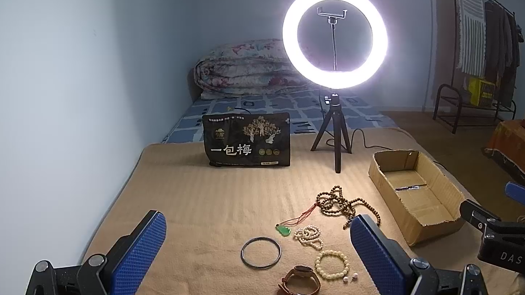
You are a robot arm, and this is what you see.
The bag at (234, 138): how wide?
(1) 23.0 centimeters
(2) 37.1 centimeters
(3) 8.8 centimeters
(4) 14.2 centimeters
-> 4
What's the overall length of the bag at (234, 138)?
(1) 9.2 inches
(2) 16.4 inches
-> 1
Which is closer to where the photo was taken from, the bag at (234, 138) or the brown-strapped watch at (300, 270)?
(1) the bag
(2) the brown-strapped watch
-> 2
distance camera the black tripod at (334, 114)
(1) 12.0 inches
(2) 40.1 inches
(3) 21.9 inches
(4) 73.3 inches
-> 3
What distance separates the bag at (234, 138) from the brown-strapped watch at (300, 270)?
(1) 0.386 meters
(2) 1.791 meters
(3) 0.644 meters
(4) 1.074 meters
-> 1
